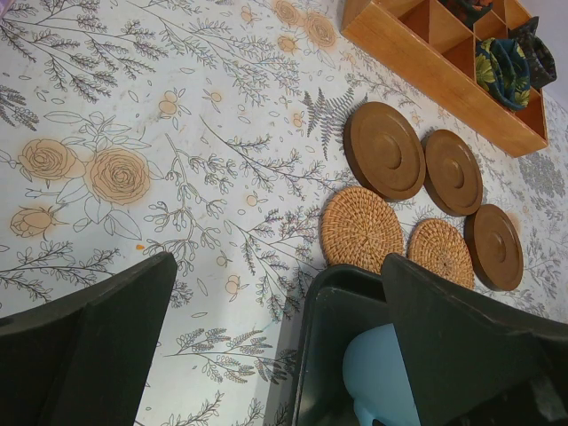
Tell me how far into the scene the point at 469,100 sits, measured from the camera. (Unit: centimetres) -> 43 centimetres.
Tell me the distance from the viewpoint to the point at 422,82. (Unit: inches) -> 17 inches.
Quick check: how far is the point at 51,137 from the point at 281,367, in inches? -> 9 inches.
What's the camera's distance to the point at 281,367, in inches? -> 10 inches.
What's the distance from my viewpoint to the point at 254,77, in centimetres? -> 30 centimetres.
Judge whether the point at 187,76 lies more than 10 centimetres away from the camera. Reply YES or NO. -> YES.
